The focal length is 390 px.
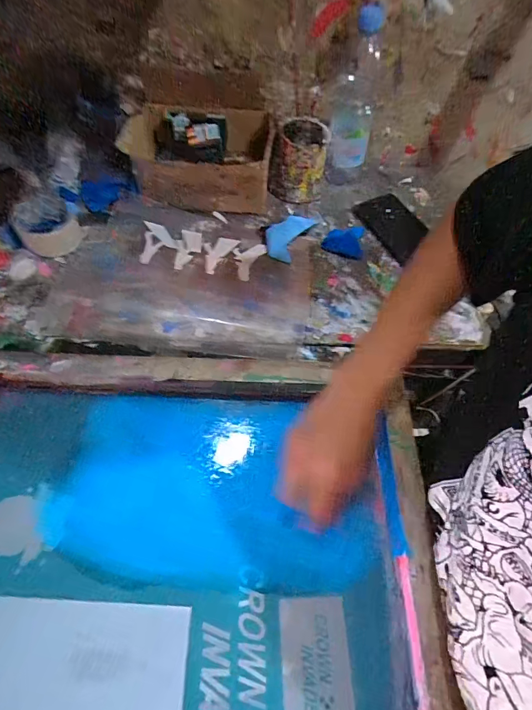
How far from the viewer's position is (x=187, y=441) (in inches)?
16.94

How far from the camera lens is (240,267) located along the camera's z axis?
0.54 meters

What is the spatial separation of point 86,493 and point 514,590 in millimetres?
378

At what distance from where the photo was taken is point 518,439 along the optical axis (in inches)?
9.18

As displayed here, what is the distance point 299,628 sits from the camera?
1.136 ft

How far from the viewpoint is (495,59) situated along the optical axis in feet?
1.82

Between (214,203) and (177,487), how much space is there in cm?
42.1

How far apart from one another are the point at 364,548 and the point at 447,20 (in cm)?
68.7

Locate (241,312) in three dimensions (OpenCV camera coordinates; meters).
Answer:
(-0.034, -0.059, 0.533)

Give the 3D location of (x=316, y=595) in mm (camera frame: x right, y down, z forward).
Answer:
(47, 223, 358)

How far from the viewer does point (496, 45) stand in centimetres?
53.4

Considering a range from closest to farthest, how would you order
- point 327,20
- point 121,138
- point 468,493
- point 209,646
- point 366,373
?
point 468,493 < point 209,646 < point 366,373 < point 327,20 < point 121,138

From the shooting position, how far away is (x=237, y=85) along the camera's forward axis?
21.86 inches

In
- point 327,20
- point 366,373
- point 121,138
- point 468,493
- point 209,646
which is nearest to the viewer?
point 468,493

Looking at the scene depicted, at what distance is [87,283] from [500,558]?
0.54 metres

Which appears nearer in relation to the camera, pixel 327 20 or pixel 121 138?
pixel 327 20

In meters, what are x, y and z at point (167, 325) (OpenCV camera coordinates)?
(-0.130, -0.039, 0.513)

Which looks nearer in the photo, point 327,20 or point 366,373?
point 366,373

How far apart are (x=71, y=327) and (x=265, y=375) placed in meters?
0.27

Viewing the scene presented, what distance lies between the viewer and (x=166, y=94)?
0.59 m

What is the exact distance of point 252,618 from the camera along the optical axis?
348mm

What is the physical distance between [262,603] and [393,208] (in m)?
0.58

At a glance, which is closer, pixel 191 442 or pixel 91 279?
pixel 191 442
